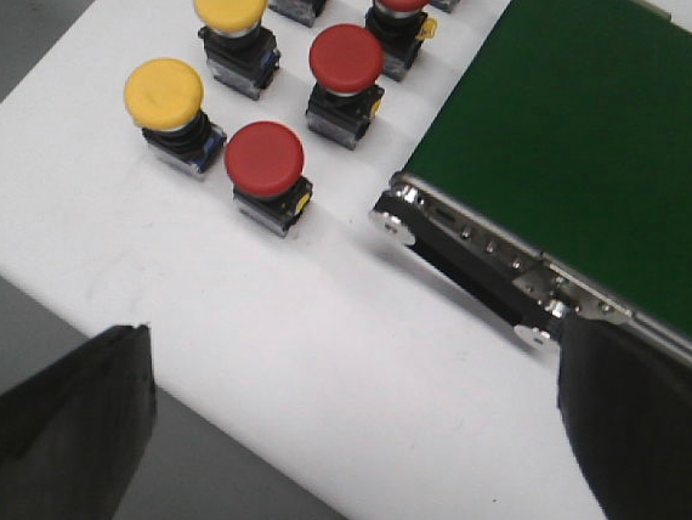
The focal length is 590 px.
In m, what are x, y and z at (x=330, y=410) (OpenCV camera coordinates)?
(-0.008, 0.081, 0.331)

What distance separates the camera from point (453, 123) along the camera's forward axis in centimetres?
29.7

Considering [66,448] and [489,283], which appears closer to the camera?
[66,448]

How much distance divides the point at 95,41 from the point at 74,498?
1.188ft

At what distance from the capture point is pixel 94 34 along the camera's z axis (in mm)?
378

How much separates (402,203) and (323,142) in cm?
10.3

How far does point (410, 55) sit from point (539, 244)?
0.148m

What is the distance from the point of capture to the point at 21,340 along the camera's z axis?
1107 millimetres

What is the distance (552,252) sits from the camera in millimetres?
283

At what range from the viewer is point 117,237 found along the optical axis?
34.8 centimetres

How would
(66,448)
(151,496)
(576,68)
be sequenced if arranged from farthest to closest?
(151,496)
(576,68)
(66,448)

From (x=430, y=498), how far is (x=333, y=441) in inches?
2.31

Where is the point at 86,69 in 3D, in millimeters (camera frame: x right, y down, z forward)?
(-162, -119, 372)

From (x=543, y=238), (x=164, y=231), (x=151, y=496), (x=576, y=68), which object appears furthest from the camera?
(x=151, y=496)

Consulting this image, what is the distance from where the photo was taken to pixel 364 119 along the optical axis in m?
0.329

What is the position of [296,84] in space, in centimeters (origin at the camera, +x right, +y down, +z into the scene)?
(-3.1, -11.1, 37.3)

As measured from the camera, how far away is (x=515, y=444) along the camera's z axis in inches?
13.00

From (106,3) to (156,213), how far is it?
0.149 metres

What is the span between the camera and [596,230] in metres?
0.286

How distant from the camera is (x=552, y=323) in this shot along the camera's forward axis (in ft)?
0.983

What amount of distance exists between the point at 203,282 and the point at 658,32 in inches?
11.21

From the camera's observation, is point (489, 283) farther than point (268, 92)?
No
